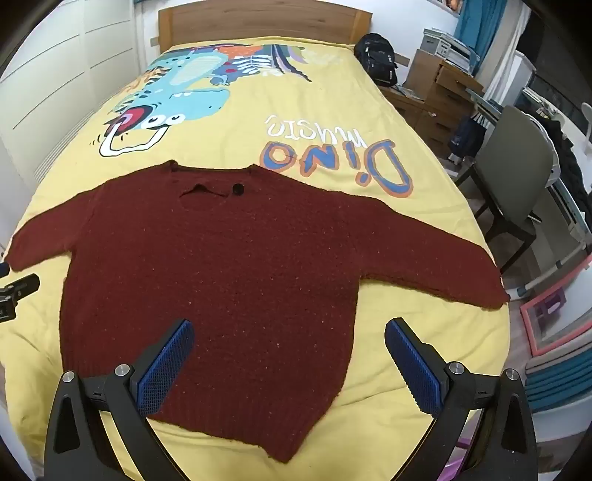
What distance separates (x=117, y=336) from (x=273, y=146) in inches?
18.49

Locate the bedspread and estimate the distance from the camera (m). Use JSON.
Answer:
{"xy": [333, 122], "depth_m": 0.583}

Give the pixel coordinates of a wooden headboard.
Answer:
(258, 22)

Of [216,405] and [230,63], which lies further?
[230,63]

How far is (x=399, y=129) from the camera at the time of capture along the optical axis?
25.49 inches

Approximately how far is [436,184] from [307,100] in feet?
1.65

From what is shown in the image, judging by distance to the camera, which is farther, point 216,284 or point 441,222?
point 441,222

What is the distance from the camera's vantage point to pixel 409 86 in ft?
4.35

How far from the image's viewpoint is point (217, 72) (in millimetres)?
791

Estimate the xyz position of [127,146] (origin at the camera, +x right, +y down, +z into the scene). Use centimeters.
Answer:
(-44.7, -28.9, 45.1)

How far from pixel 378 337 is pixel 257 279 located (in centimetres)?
19.0

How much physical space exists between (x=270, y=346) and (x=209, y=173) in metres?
0.32

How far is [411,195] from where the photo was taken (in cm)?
44.8

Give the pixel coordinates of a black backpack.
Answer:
[377, 55]

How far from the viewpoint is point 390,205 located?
16.49 inches

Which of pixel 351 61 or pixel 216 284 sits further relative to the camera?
pixel 351 61

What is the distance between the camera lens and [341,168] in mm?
455

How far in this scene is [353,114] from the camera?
64.8 centimetres

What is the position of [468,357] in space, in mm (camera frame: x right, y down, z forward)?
(302, 179, 273)

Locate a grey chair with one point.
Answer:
(518,162)

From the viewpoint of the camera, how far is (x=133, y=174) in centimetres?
36.9
